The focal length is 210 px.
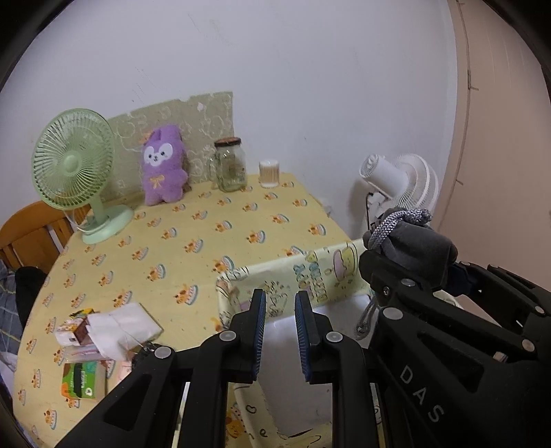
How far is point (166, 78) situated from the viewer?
40.6cm

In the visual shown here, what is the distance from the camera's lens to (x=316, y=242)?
0.375 metres

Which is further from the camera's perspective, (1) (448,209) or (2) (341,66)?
(1) (448,209)

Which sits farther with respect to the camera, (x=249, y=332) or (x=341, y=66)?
(x=341, y=66)

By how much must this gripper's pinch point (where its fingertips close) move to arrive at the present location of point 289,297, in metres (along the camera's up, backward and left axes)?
(-0.025, -0.093, -0.012)

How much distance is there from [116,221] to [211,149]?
344 mm

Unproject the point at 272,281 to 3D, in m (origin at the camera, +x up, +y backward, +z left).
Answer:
(-0.039, -0.205, 0.005)

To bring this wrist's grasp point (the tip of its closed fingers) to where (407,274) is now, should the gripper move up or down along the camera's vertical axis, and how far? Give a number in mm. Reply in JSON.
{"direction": "up", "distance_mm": 19}

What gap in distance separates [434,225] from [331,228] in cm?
96.8

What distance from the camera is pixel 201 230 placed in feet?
1.348

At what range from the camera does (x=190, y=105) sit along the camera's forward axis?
48.3cm

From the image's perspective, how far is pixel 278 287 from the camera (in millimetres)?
212

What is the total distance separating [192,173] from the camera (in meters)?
0.604

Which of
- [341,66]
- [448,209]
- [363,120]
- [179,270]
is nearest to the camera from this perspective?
[179,270]

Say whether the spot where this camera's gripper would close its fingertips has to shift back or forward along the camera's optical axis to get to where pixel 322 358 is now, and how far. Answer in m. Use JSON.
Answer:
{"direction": "back", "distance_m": 0.062}

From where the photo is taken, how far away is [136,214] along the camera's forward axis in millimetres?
483

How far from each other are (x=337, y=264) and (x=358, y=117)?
25.77 inches

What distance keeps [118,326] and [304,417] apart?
0.224 meters

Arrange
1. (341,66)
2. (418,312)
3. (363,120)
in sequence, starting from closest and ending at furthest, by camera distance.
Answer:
(418,312), (341,66), (363,120)

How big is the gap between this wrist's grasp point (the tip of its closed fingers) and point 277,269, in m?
0.071

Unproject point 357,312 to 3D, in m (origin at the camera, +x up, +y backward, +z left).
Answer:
(-0.088, -0.240, -0.099)

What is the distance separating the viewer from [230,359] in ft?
0.215

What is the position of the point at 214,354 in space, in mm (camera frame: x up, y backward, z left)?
(-38, -63, 21)

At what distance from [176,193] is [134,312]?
1.243ft

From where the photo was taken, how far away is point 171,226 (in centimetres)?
42.5

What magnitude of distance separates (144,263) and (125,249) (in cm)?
8.4
